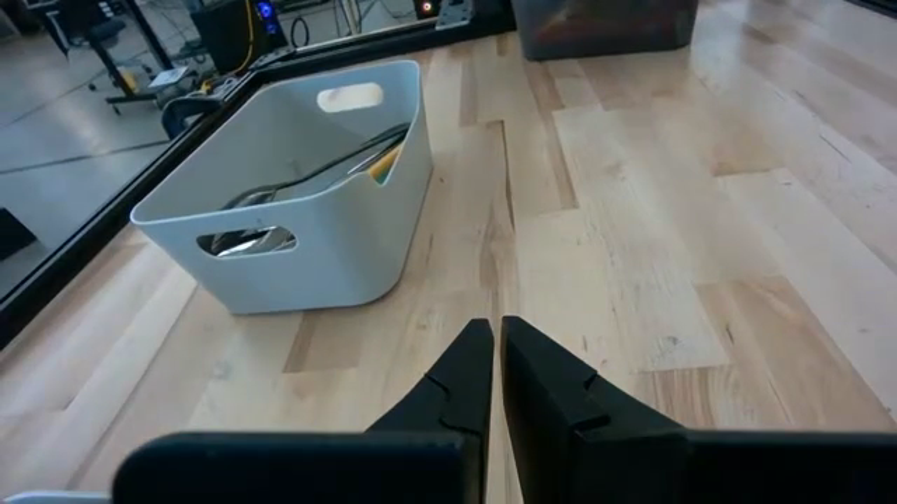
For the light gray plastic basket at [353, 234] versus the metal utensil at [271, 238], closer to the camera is the light gray plastic basket.
